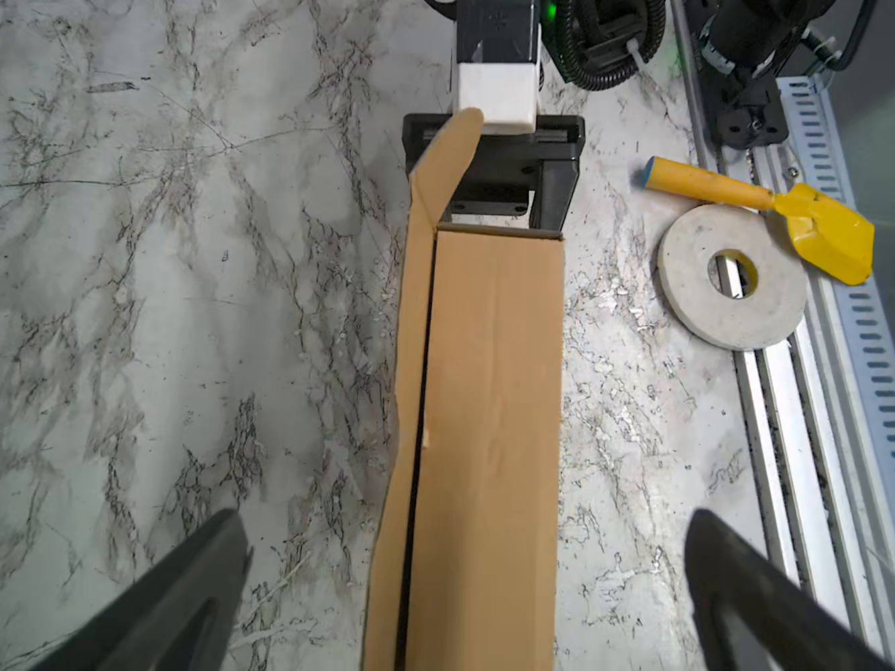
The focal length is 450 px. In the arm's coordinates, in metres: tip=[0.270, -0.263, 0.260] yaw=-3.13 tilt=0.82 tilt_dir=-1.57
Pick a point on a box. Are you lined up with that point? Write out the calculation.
Box: pixel (464, 549)
Where the gripper would land, going straight down: (452, 510)
Gap right in the picture ≈ 0.004 m
Gap up in the picture ≈ -0.011 m
Picture right, in the arm's axes = (cos(yaw), sin(yaw)) = (cos(-3.13), sin(-3.13)) = (-1.000, -0.012)
Picture up, in the arm's axes = (-sin(yaw), cos(yaw)) = (0.012, -1.000)
Move = gap right × picture right + gap up × picture up = 0.004 × (-1.000, -0.012) + (-0.011) × (0.012, -1.000) = (-0.004, 0.011) m
Goal = tip + move = (0.270, -0.263) + (-0.004, 0.011) = (0.266, -0.252) m
Distance to move = √((-0.004)² + 0.011²) = 0.012 m
Lined up (within 0.02 m)? 0.012 < 0.02, so yes
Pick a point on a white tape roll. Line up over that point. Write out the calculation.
White tape roll: pixel (751, 323)
Where the gripper would land, going straight down: (452, 510)
Gap right in the picture ≈ 0.240 m
Gap up in the picture ≈ 0.108 m
Picture right, in the arm's axes = (cos(yaw), sin(yaw)) = (cos(-3.13), sin(-3.13)) = (-1.000, -0.012)
Picture up, in the arm's axes = (-sin(yaw), cos(yaw)) = (0.012, -1.000)
Move = gap right × picture right + gap up × picture up = 0.240 × (-1.000, -0.012) + 0.108 × (0.012, -1.000) = (-0.239, -0.111) m
Goal = tip + move = (0.270, -0.263) + (-0.239, -0.111) = (0.031, -0.374) m
Distance to move = √((-0.239)² + (-0.111)²) = 0.264 m
Already lined up (within 0.02 m)? 0.264 ≥ 0.02, so no
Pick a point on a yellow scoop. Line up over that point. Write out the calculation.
Yellow scoop: pixel (831, 233)
Where the gripper would land, going straight down: (452, 510)
Gap right in the picture ≈ 0.314 m
Gap up in the picture ≈ 0.176 m
Picture right, in the arm's axes = (cos(yaw), sin(yaw)) = (cos(-3.13), sin(-3.13)) = (-1.000, -0.012)
Picture up, in the arm's axes = (-sin(yaw), cos(yaw)) = (0.012, -1.000)
Move = gap right × picture right + gap up × picture up = 0.314 × (-1.000, -0.012) + 0.176 × (0.012, -1.000) = (-0.312, -0.180) m
Goal = tip + move = (0.270, -0.263) + (-0.312, -0.180) = (-0.042, -0.443) m
Distance to move = √((-0.312)² + (-0.180)²) = 0.360 m
Already lined up (within 0.02 m)? 0.360 ≥ 0.02, so no
